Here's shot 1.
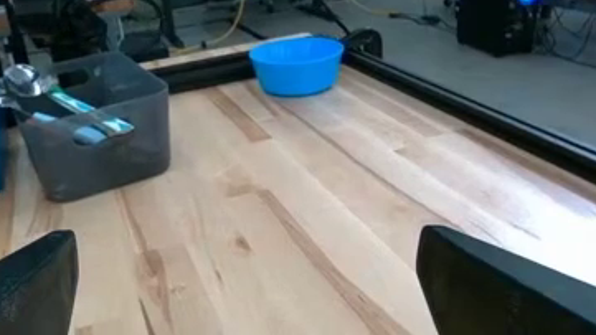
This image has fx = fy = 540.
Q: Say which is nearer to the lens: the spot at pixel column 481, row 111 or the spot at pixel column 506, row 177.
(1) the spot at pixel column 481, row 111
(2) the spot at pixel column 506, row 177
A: (2)
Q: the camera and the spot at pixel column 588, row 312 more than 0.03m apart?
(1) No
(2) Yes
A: (2)
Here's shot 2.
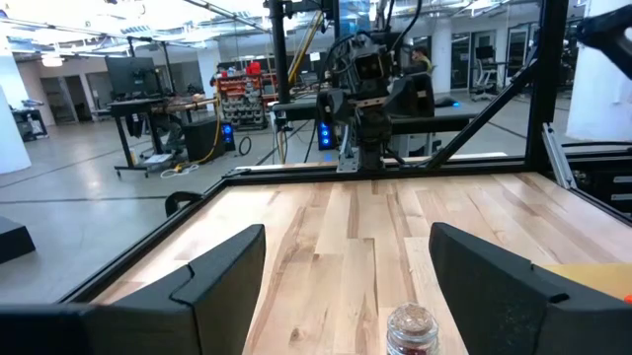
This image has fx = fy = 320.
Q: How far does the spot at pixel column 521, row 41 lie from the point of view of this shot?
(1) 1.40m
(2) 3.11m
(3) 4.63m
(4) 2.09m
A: (3)
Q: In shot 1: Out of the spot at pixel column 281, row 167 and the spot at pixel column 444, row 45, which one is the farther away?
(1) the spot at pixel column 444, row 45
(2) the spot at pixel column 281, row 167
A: (1)
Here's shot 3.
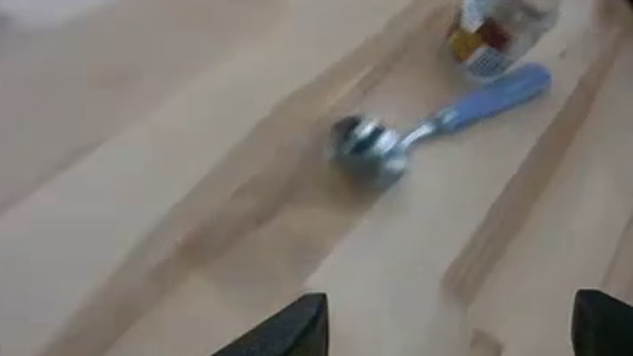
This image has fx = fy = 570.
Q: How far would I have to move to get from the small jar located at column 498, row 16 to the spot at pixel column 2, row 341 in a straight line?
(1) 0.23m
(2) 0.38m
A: (1)
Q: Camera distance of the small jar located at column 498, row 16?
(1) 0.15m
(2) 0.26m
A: (2)
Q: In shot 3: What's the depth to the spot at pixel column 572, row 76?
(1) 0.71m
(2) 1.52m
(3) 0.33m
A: (3)
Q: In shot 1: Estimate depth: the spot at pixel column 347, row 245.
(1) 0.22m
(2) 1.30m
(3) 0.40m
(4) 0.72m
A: (3)
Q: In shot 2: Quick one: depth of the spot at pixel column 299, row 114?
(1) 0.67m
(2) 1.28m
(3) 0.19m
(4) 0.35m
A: (2)
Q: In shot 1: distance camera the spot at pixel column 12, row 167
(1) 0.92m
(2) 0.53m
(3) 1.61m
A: (2)
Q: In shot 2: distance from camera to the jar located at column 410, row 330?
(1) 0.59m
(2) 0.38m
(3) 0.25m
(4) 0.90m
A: (3)
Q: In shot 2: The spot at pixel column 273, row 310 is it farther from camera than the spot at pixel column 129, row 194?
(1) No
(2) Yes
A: (1)
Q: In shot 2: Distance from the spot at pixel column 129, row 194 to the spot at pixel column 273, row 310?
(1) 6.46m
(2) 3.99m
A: (2)
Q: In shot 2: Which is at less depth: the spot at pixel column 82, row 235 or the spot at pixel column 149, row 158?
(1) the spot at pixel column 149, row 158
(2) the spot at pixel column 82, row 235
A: (2)
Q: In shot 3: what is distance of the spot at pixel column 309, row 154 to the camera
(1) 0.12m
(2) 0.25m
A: (2)
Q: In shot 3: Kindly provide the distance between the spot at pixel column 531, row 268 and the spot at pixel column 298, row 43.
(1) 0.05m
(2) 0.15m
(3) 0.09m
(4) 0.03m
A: (2)
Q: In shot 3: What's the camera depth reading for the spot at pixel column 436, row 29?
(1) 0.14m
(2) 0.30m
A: (2)
